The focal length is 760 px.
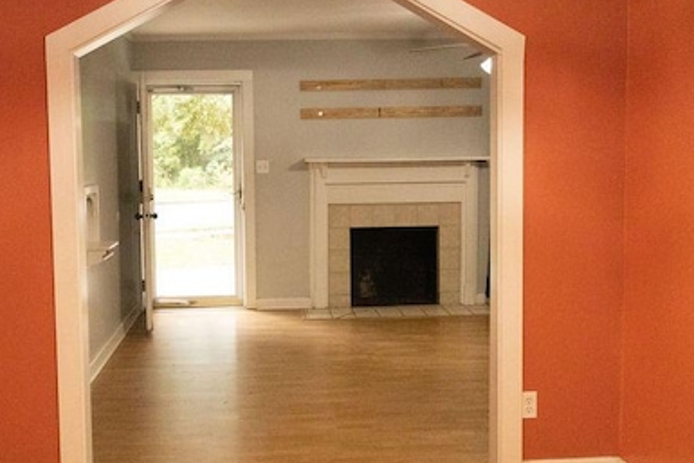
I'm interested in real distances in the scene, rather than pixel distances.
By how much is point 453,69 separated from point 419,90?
379mm

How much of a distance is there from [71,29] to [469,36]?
1.62 m

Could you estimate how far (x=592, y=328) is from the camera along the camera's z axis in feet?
10.9

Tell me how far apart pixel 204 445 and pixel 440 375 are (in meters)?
1.77

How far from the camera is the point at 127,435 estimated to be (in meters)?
3.85

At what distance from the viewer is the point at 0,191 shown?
2.97m

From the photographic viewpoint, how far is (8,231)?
2.99 metres

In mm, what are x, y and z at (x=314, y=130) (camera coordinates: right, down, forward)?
(-301, -919, 6928)

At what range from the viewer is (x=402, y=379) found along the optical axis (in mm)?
4857

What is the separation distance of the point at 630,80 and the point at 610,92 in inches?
3.5

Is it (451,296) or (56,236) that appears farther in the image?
(451,296)

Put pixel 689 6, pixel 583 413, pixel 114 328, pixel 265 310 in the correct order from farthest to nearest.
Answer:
pixel 265 310 → pixel 114 328 → pixel 583 413 → pixel 689 6

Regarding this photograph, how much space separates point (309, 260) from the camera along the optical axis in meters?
7.00

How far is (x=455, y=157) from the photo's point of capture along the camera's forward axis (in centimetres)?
700

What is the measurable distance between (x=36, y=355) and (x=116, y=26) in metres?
1.38

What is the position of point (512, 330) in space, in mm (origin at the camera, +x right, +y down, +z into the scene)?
(690, 414, 3274)

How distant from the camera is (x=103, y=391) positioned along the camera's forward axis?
4.54m

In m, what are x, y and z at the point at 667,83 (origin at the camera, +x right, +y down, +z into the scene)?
(1.19, -0.55, 2.94)

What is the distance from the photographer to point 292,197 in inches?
274

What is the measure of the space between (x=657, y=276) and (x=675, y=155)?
481 mm

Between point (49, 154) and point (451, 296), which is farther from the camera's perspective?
point (451, 296)

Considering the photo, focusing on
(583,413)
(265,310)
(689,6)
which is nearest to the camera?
(689,6)

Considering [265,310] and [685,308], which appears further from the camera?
[265,310]
